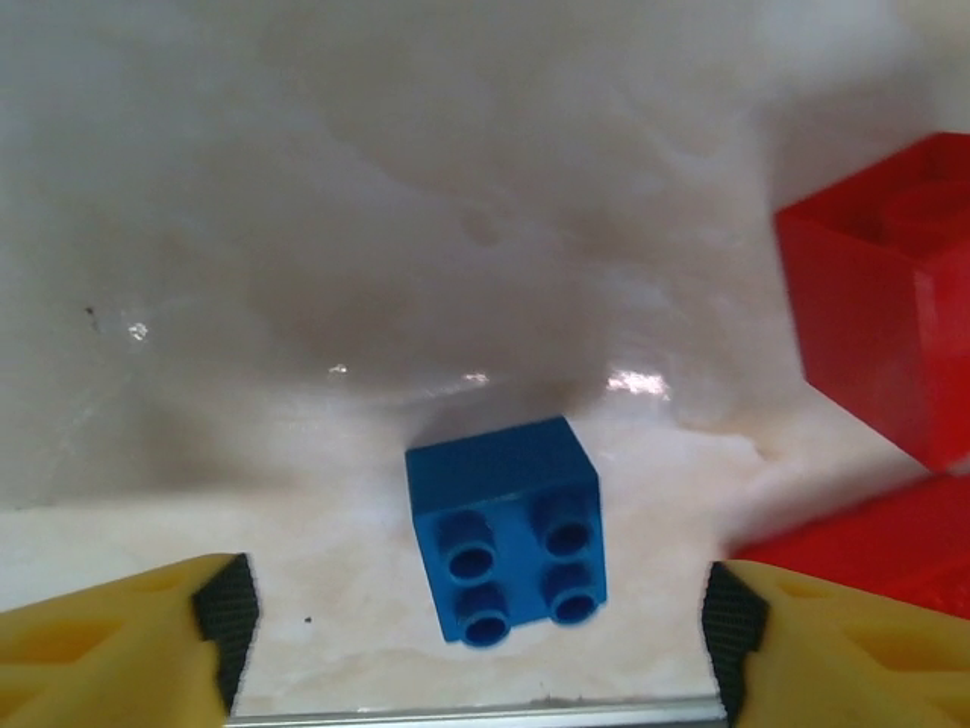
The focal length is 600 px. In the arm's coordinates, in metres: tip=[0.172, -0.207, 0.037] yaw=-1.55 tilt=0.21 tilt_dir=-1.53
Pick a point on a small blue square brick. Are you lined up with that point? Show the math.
Small blue square brick: at (505, 531)
Spot straight below the gripper: (476, 572)
Gap right in the image: about 0.006 m
Gap up in the image: about 0.005 m
Image right, in the arm's axes = (cos(yaw), sin(yaw)) = (cos(-1.55), sin(-1.55)) = (0.021, -1.000)
Image up, in the arm's axes = (-sin(yaw), cos(yaw)) = (1.000, 0.021)
Move = gap right * image right + gap up * image up = 0.006 * (0.021, -1.000) + 0.005 * (1.000, 0.021) = (0.005, -0.006) m
Goal = tip + move = (0.172, -0.207) + (0.005, -0.006) = (0.177, -0.213) m
Length of the move = sqrt(0.005^2 + (-0.006)^2) = 0.008 m
Lined up (within 0.02 m)? 0.008 < 0.02, so yes
